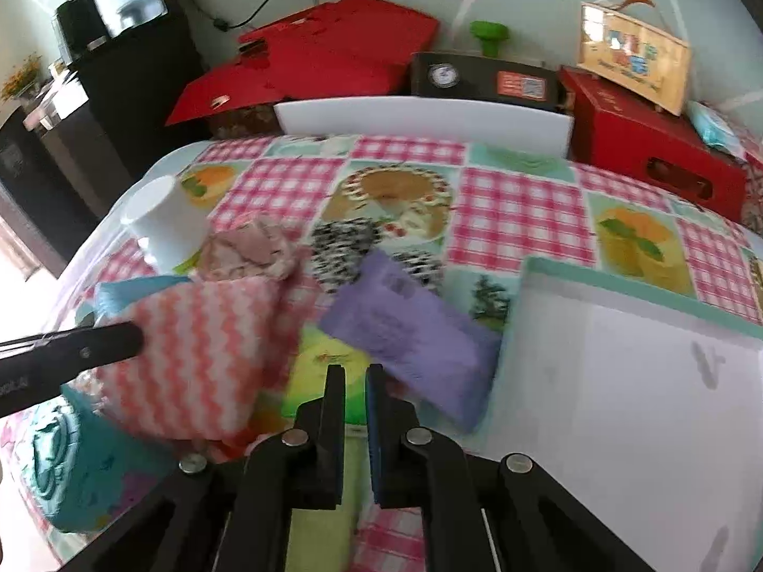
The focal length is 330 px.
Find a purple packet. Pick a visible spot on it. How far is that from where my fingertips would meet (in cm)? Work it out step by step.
Where the fingertips would meet: pixel (353, 380), depth ≈ 12.9 cm
Purple packet: pixel (445, 355), depth ≈ 15.7 cm
Forward = object depth - fingertip depth = 15.7 - 12.9 = 2.8 cm
Right of the fingertips ≈ 4.6 cm
Down from the fingertips ≈ -0.4 cm
Total distance = √(forward² + right² + down²) = √(2.8² + 4.6² + (-0.4)²) = 5.4 cm
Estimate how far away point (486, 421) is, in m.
0.15
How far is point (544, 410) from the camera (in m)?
0.15
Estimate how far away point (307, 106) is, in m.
0.40
